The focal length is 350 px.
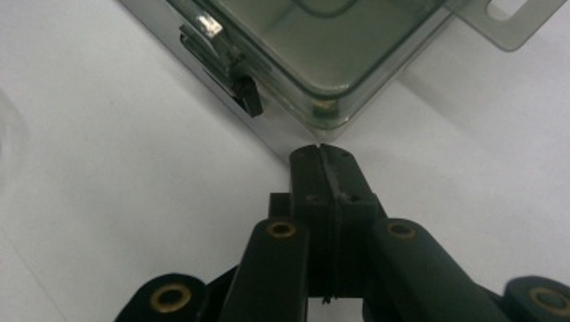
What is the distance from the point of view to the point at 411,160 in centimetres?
11.5

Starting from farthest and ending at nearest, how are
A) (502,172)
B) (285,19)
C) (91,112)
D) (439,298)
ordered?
(91,112) → (502,172) → (285,19) → (439,298)

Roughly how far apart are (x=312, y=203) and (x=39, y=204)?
112 millimetres

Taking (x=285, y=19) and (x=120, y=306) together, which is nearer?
(x=285, y=19)

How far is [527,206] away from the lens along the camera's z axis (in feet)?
0.356

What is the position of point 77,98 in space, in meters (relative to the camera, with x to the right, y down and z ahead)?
(-0.081, -0.025, 0.135)

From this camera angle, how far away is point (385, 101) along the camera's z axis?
119mm

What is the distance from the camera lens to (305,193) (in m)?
0.079

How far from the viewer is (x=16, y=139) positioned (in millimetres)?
136

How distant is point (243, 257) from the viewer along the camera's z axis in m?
0.064

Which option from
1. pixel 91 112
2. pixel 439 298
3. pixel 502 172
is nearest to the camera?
pixel 439 298

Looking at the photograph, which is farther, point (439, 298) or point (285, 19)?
point (285, 19)

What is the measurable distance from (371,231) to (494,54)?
0.087 meters

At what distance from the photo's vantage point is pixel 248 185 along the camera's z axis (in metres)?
0.121

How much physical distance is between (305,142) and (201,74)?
0.047 metres

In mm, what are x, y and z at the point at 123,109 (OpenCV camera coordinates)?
(-61, -20, 132)

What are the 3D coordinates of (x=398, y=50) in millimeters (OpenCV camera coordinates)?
(24, -23, 72)

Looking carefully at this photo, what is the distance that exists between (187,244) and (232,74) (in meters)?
0.062

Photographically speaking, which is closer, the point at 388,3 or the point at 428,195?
the point at 388,3

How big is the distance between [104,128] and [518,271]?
5.90 inches

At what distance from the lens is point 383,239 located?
2.71 inches

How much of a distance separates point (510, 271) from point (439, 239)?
22 mm

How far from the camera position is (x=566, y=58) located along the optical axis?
11.4 cm
